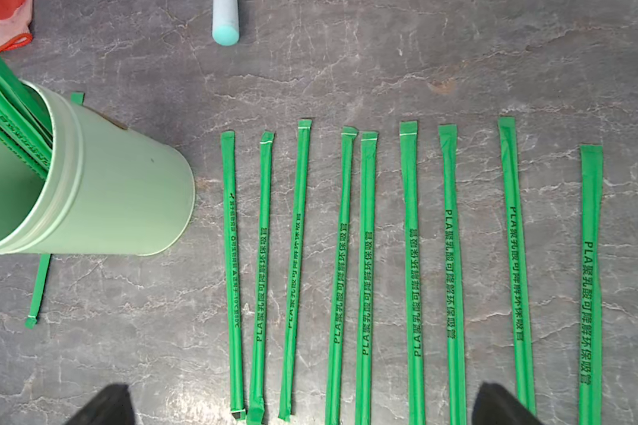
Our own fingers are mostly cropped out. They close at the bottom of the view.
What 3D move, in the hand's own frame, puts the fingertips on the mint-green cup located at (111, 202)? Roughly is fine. Move 14 cm left, 6 cm down and 20 cm forward.
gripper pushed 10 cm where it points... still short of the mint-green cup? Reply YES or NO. YES
